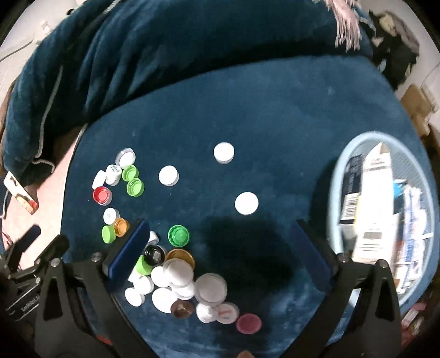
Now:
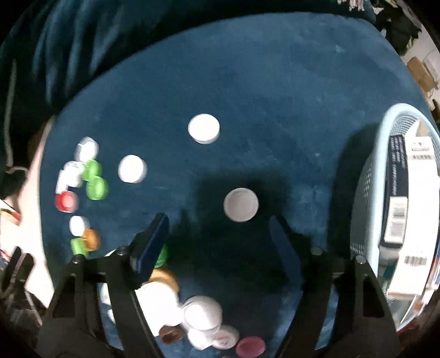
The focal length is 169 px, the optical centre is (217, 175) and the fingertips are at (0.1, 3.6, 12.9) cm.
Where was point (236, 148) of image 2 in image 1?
[244, 167]
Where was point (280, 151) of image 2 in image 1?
[275, 171]
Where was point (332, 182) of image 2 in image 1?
[311, 193]
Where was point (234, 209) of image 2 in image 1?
[242, 206]
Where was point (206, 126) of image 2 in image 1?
[225, 151]
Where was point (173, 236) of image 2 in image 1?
[194, 226]
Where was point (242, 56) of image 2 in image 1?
[253, 98]
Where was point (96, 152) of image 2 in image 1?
[134, 160]
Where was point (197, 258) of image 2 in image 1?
[211, 242]
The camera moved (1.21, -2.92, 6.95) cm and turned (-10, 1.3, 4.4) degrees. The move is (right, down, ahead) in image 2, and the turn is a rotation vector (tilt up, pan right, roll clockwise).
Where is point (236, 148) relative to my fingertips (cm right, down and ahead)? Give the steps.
Match in image 1: (244, 167)
Lens distortion: small
Corrected for the turn = (244, 167) rotated by (10, -1.3, -4.4) degrees = (239, 135)
Disparity in y = 135 − 148 = -13 px
Pixels from centre = 135 − 175 = -40 px
Depth = (focal length × move down − pixels from centre × move ahead) ÷ disparity = (169 × (-2.92) − (-40) × 6.95) ÷ (-13) = (-493.48 − (-278)) ÷ (-13) = -215.48 ÷ (-13) = 16.6 cm
Right of the camera = (x − centre x) × depth ÷ focal length = (236 − 217) × 16.6 ÷ 169 = 1.9 cm
Down from the camera = (y − centre y) × depth ÷ focal length = (148 − 175) × 16.6 ÷ 169 = -2.7 cm
From the fingertips = (right, down, depth) − fingertips = (1.9, -2.7, 16.6) − (0.1, 3.6, 12.9) = (1.8, -6.3, 3.7) cm
If I closed now, would that point be between the fingertips? no
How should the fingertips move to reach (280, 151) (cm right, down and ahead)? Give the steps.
Match in image 1: (275, 171)
Lens distortion: small
Corrected for the turn = (275, 171) rotated by (10, -1.3, -4.4) degrees = (270, 137)
Disparity in y = 137 − 151 = -14 px
Pixels from centre = 137 − 175 = -38 px
Depth = (focal length × move down − pixels from centre × move ahead) ÷ disparity = (169 × (-2.92) − (-38) × 6.95) ÷ (-14) = (-493.48 − (-264.1)) ÷ (-14) = -229.38 ÷ (-14) = 16.4 cm
Right of the camera ≈ 6.4 cm
Down from the camera ≈ -2.5 cm
From the fingertips = (right, down, depth) − fingertips = (6.4, -2.5, 16.4) − (0.1, 3.6, 12.9) = (6.3, -6.1, 3.5) cm
If I closed now, would that point be between the fingertips? no
